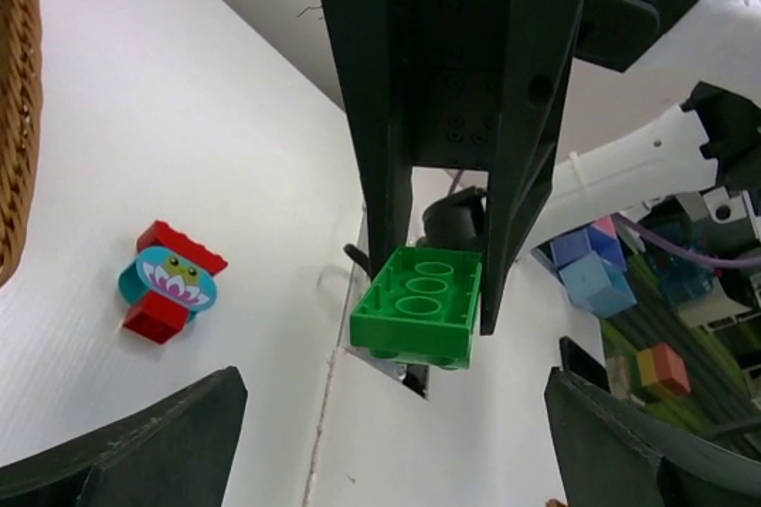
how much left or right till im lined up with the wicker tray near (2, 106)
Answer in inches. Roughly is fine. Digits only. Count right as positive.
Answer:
-10
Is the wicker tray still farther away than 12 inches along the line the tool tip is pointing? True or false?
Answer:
false
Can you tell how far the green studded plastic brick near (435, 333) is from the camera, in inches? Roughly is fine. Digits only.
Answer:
6
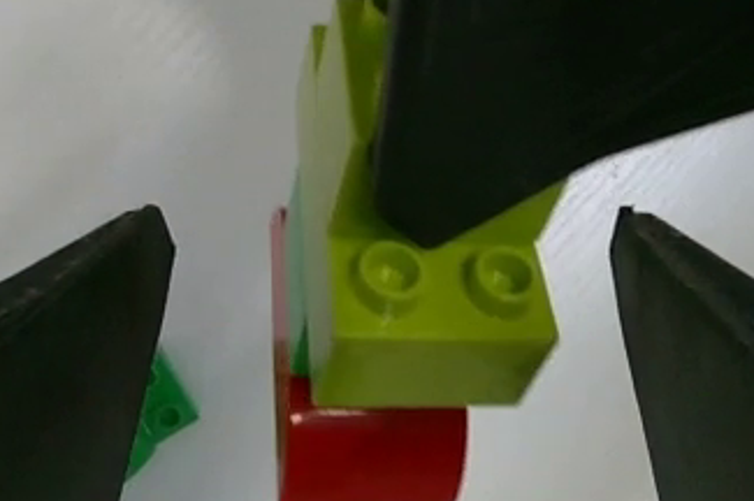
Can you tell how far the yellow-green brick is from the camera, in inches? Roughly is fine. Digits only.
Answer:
5
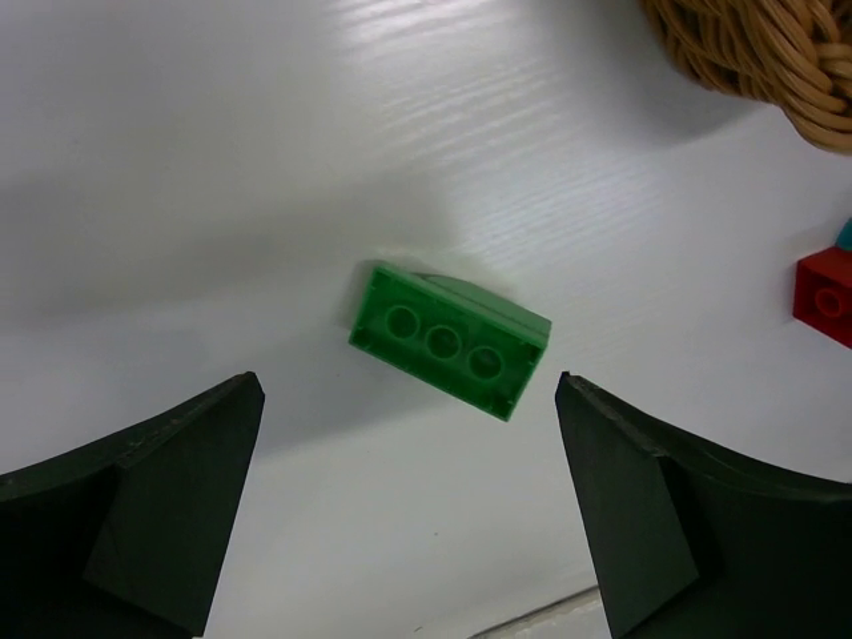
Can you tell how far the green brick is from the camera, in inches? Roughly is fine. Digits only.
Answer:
7
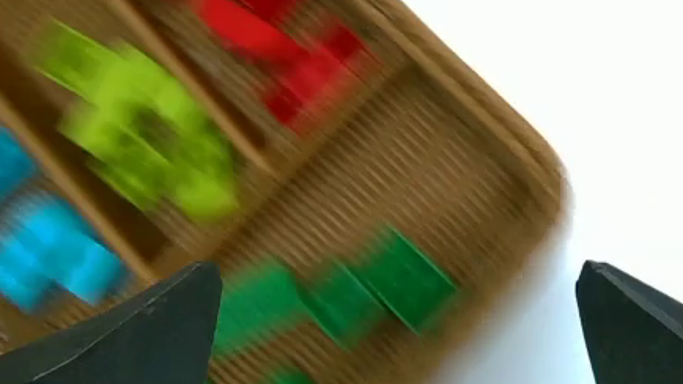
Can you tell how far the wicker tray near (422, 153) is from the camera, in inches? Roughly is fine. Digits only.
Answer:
14
